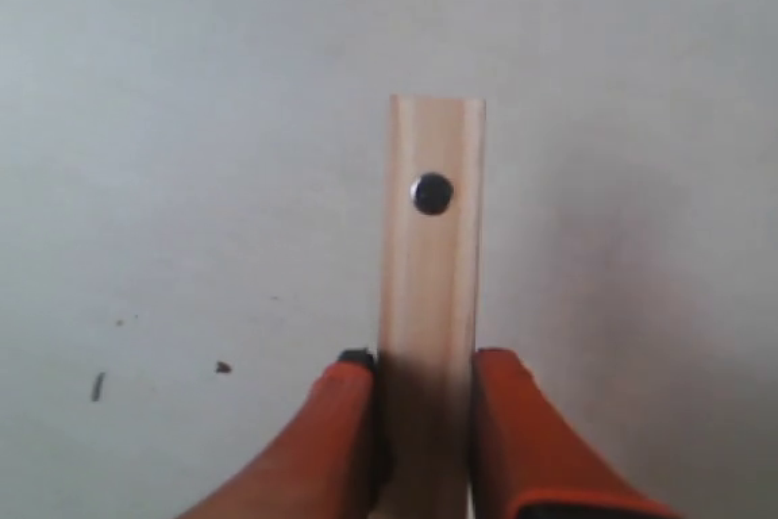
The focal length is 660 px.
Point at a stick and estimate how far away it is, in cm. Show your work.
Location: (436, 134)
Opposite edges: (380, 334), (473, 339)
Apparent span = √((473 − 380)² + (339 − 334)²) = 93 px
True span ≈ 1.5 cm
Distance = focal length × true span / apparent span = 660 × 1.5 / 93 = 10.6 cm
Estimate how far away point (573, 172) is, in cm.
17.6
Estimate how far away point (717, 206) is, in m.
0.176
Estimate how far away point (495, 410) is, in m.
0.089
